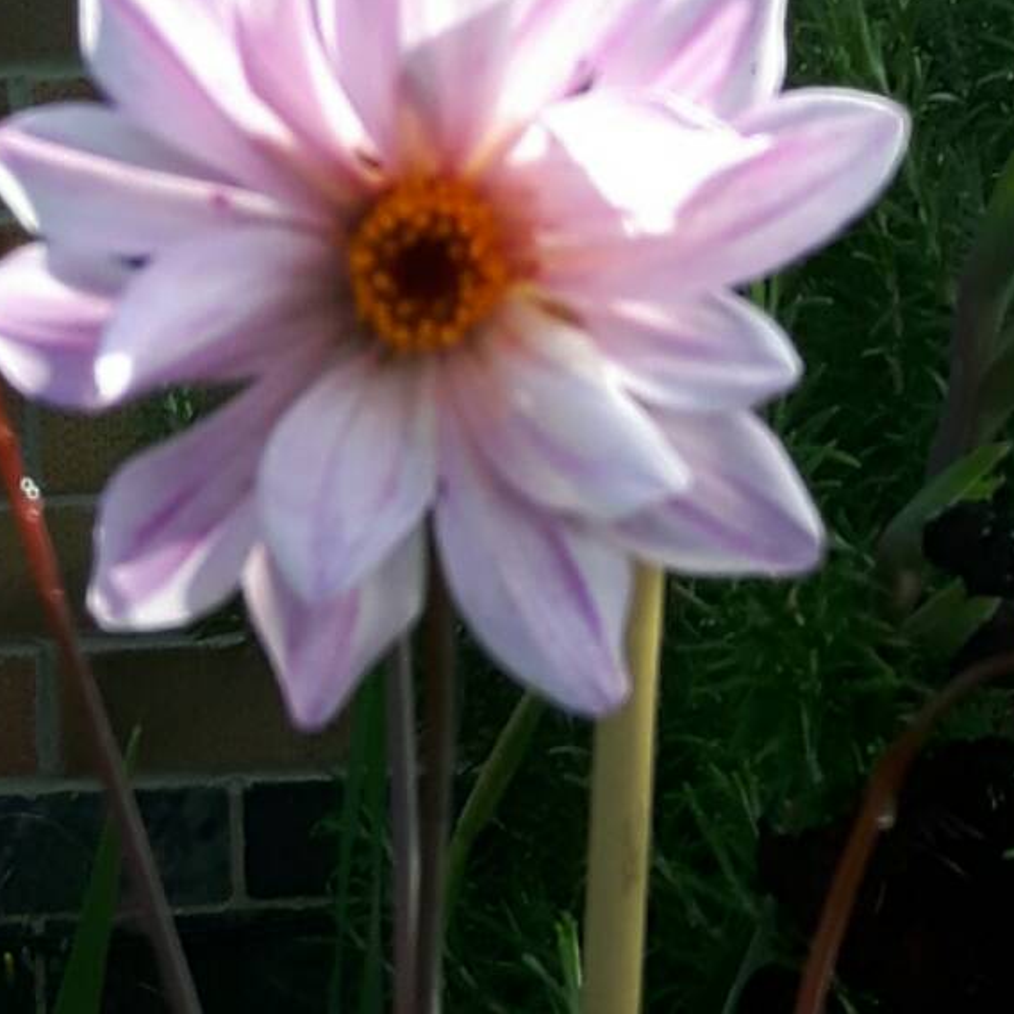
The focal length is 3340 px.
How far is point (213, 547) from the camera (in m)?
0.428
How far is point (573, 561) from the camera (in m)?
0.422
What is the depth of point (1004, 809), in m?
0.589
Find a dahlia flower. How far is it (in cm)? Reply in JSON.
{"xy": [427, 263], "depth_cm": 43.7}
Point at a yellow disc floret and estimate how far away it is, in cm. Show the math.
Location: (427, 263)
Edge pixels: (400, 350), (454, 179)
Apparent size = √((454 − 400)² + (350 − 179)²) = 179 px
Real size ≈ 2.3 cm
Depth = focal length × real size / apparent size = 3340 × 2.3 / 179 = 42.9 cm
